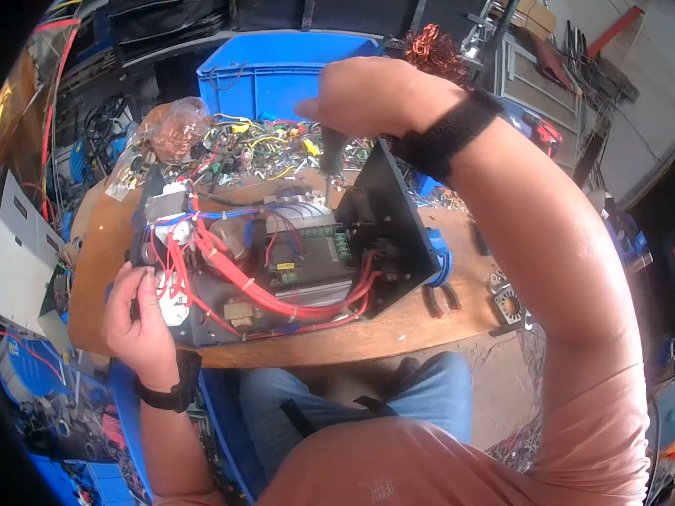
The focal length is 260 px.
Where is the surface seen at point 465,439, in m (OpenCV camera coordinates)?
(0.264, 0.416, 0.410)

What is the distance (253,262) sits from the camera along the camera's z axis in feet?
1.232

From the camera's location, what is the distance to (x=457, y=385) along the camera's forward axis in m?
0.524

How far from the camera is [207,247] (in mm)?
250

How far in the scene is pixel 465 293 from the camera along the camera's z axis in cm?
46.6

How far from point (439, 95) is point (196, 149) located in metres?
0.582

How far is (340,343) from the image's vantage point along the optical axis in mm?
396

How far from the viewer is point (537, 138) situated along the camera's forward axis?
2.214ft

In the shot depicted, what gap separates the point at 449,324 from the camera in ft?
1.426

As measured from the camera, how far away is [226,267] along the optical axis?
251 mm

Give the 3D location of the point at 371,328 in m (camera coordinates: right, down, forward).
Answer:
(0.055, 0.126, 0.417)

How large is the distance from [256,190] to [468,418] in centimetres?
70.4

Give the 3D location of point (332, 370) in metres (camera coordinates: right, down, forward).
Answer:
(-0.031, 0.516, 1.065)

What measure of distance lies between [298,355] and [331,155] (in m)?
0.294

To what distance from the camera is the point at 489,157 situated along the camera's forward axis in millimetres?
117

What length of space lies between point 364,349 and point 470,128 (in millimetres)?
359
